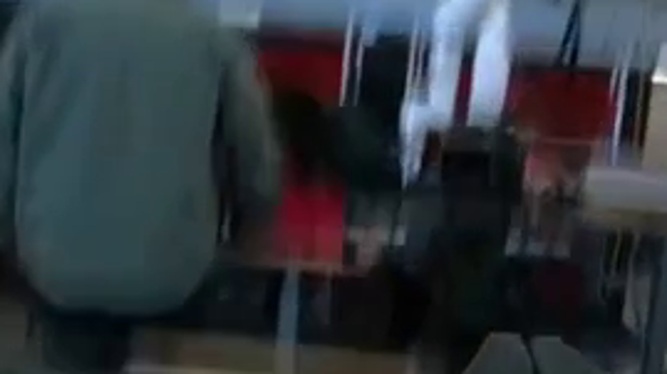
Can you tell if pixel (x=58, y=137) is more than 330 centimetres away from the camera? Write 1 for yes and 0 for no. 0
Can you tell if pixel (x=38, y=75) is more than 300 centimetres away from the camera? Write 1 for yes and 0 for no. 0
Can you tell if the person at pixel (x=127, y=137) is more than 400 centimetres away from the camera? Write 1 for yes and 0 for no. 0
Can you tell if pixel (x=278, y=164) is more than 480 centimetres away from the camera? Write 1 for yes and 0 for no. 0
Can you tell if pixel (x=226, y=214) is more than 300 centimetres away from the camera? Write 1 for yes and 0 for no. 0
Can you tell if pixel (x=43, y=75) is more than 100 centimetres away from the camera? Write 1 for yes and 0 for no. 1
